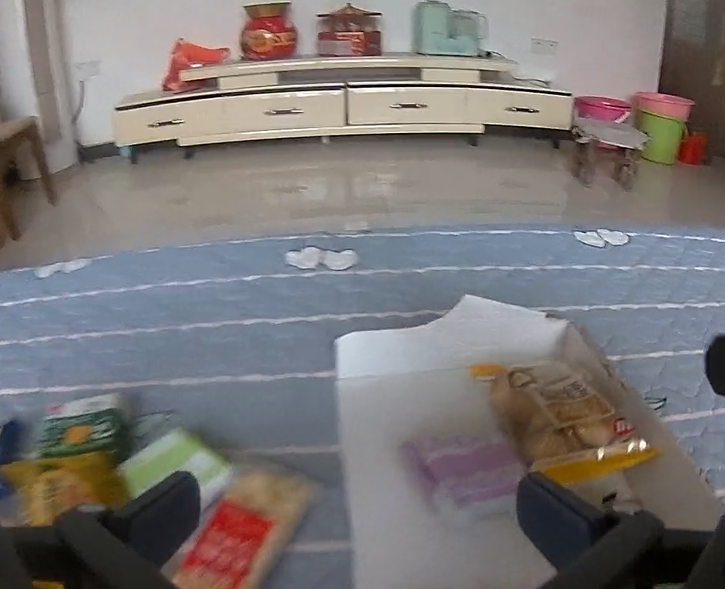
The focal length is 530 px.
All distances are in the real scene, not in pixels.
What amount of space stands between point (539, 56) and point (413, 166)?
964 millimetres

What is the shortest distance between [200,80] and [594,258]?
2288 mm

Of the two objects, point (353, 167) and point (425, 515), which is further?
point (353, 167)

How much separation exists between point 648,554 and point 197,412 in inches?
10.97

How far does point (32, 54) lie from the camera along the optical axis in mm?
1902

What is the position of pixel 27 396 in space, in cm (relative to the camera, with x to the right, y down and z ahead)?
(-23.6, 6.5, 31.7)

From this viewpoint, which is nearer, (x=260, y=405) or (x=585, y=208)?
(x=260, y=405)

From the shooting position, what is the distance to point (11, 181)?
83.26 inches

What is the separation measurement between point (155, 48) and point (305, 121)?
0.851 meters

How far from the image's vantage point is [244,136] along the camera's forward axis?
2.318 metres

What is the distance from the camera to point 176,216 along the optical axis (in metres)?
1.811

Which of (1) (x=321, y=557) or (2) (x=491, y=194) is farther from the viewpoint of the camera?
(2) (x=491, y=194)

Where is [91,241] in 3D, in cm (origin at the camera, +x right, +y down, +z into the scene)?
(-92.5, -20.4, 166.1)

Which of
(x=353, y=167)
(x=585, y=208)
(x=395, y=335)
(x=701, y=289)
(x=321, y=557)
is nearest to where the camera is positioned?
(x=321, y=557)

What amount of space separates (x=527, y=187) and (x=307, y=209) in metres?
0.865

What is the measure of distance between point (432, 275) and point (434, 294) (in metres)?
0.027

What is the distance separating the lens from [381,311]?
1.303 feet

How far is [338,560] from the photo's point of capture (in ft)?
0.730

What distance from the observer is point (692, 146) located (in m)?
2.397

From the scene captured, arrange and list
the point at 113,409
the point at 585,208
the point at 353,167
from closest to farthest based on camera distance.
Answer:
the point at 113,409 → the point at 585,208 → the point at 353,167

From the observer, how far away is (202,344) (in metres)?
0.366

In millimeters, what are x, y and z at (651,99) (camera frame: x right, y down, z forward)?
(1462, -1045, 2311)

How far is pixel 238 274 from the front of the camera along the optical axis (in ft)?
1.460
